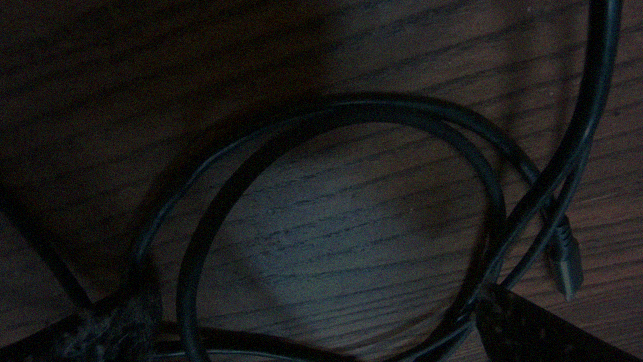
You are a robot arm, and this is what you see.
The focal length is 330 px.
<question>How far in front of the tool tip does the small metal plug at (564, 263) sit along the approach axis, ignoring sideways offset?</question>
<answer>20mm.</answer>
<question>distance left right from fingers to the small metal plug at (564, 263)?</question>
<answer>88mm to the right.</answer>
